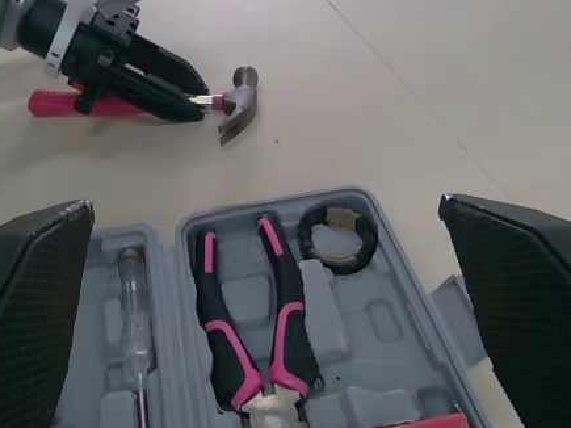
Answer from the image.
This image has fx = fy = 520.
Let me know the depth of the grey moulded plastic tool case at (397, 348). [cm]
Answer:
25.2 cm
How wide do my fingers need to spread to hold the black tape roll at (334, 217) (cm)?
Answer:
4.3 cm
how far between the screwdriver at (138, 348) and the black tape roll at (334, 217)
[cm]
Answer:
13.4 cm
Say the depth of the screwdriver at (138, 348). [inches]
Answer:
10.1 in
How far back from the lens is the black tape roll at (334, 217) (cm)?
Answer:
30.9 cm
